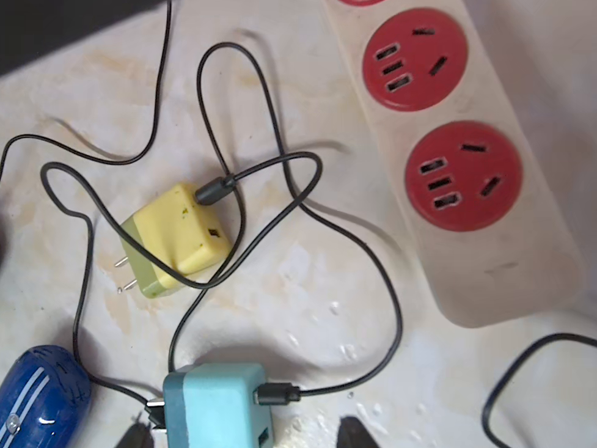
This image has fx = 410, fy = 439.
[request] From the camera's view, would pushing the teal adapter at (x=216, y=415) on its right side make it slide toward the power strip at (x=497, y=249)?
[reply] no
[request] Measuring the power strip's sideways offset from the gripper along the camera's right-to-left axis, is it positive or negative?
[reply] negative
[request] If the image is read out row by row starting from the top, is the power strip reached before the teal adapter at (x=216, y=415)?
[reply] yes
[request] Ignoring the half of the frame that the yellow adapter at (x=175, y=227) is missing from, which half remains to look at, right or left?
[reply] left
